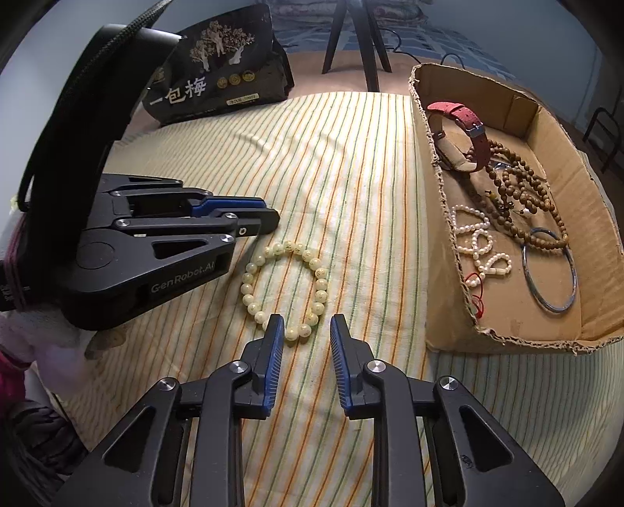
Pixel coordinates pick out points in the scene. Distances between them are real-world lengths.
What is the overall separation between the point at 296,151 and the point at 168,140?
0.217 metres

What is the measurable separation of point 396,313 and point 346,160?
134mm

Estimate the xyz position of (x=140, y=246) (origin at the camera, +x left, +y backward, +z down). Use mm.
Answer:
(66, -78, -5)

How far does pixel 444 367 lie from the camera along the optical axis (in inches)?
4.46

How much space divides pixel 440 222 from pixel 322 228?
8.6cm

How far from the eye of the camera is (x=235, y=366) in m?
0.078

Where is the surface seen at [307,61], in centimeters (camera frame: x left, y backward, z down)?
(-0.1, -36.4, -40.1)

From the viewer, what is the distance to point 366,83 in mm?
278

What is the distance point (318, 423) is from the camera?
0.113 metres

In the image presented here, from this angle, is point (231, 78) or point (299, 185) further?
point (231, 78)

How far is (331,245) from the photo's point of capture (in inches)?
6.30

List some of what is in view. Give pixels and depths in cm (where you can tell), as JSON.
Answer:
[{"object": "cardboard box", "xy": [518, 339]}, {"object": "watch", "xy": [463, 129], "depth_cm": 12.2}]

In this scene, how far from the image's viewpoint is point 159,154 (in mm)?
265

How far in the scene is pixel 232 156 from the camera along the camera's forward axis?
0.745 ft

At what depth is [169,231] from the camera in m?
0.099

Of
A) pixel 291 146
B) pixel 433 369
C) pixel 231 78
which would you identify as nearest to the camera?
pixel 433 369

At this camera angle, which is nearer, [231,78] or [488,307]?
[488,307]

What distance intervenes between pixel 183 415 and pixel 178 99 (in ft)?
1.268
